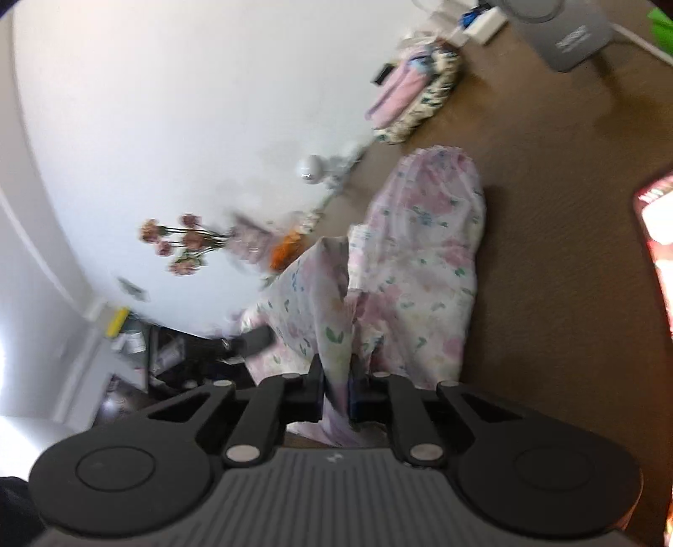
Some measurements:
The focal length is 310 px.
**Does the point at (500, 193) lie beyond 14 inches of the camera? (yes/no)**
No

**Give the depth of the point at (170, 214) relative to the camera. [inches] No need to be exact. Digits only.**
51

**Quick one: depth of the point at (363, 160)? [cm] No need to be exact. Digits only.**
72

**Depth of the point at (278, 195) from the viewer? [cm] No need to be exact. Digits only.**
103

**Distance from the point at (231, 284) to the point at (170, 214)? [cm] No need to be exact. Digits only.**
56

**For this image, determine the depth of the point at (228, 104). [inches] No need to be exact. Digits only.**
30

